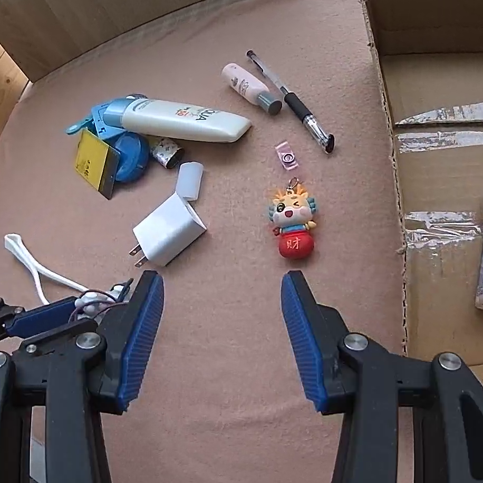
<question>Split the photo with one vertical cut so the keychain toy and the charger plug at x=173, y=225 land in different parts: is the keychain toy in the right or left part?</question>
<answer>Right.</answer>
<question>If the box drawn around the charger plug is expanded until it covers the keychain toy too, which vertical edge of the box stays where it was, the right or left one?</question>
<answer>Left.</answer>
